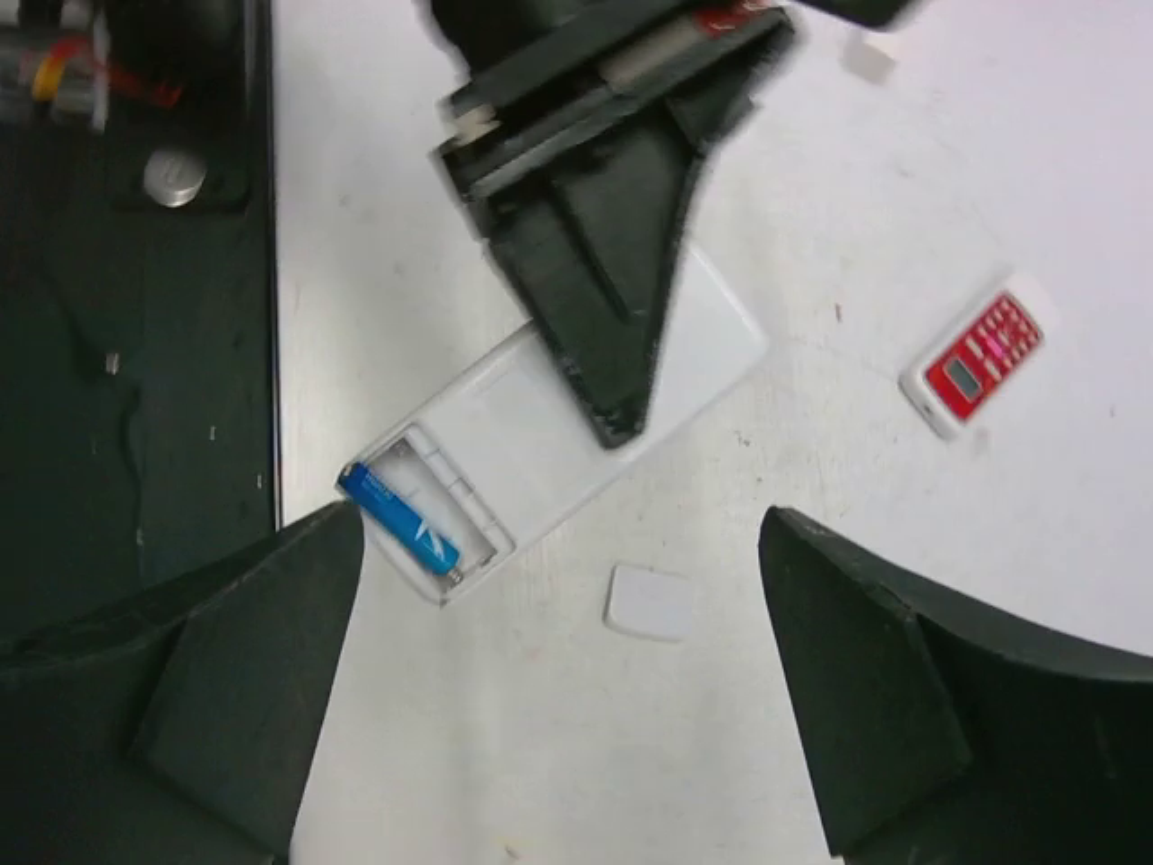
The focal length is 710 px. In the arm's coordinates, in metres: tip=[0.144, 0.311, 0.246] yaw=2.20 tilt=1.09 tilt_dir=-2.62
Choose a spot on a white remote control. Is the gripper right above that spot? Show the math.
White remote control: pixel (541, 447)
Spot straight below the gripper: (516, 536)
Error right in the picture ≈ 0.006 m
Error up in the picture ≈ 0.025 m
Picture right, in the arm's axes = (cos(yaw), sin(yaw)) = (cos(2.20), sin(2.20)) = (-0.589, 0.808)
Picture up, in the arm's axes = (-sin(yaw), cos(yaw)) = (-0.808, -0.589)
Move = error right × picture right + error up × picture up = 0.006 × (-0.589, 0.808) + 0.025 × (-0.808, -0.589) = (-0.024, -0.010) m
Goal = tip + move = (0.144, 0.311) + (-0.024, -0.010) = (0.120, 0.301) m
Distance to move = √((-0.024)² + (-0.010)²) = 0.026 m
Lined up (within 0.02 m)? 0.026 ≥ 0.02, so no
